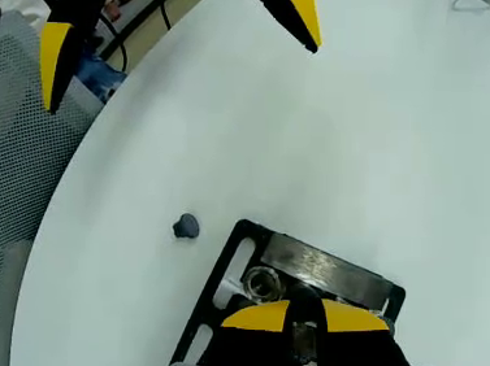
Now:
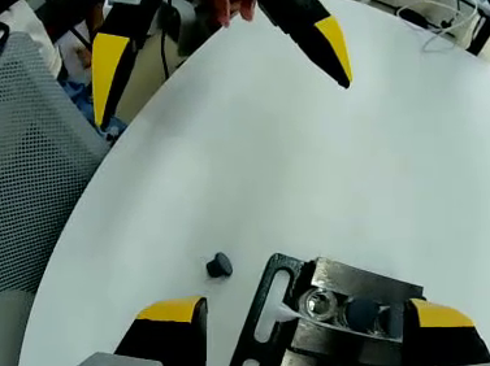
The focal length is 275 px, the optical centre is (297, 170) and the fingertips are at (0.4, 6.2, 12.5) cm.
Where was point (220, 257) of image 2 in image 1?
[185, 218]
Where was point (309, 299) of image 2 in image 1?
[253, 277]
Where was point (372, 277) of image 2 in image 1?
[336, 262]
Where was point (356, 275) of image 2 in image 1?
[318, 258]
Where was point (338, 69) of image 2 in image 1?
[303, 31]
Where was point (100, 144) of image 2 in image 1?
[95, 103]
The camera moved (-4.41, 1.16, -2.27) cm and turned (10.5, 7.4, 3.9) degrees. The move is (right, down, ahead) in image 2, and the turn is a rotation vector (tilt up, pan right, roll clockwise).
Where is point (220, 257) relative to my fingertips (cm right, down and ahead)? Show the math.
Same point in image 1: (185, 218)
Lens distortion: small
Corrected for the turn = (185, 218) rotated by (-10.5, -7.4, -3.9) degrees = (139, 287)
Parallax in x = 139 − 220 = -81 px
Pixels from centre = 139 − 297 = -158 px
Depth = (focal length × move right − pixels from centre × move ahead) / parallax = (275 × (-4.41) − (-158) × (-2.27)) / (-81) = (-1212.75 − 358.66) / (-81) = -1571.41 / (-81) = 19.4 cm
Right of the camera ≈ -5.9 cm
Down from the camera ≈ 6.5 cm
Offset = (right, down, depth) − fingertips = (-5.9, 6.5, 19.4) − (0.4, 6.2, 12.5) = (-6.3, 0.3, 6.9) cm
Is that point where the fingertips would close? no
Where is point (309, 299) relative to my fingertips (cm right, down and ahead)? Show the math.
Same point in image 1: (253, 277)
Lens distortion: noticeable, but triangulation still works here
Corrected for the turn = (253, 277) rotated by (-10.5, -7.4, -3.9) degrees = (220, 349)
Parallax in x = 220 − 309 = -89 px
Pixels from centre = 220 − 297 = -77 px
Depth = (focal length × move right − pixels from centre × move ahead) / parallax = (275 × (-4.41) − (-77) × (-2.27)) / (-89) = (-1212.75 − 174.79) / (-89) = -1387.54 / (-89) = 15.6 cm
Right of the camera ≈ 0.7 cm
Down from the camera ≈ 8.0 cm
Offset = (right, down, depth) − fingertips = (0.7, 8.0, 15.6) − (0.4, 6.2, 12.5) = (0.3, 1.8, 3.1) cm
Is that point where the fingertips would close? no
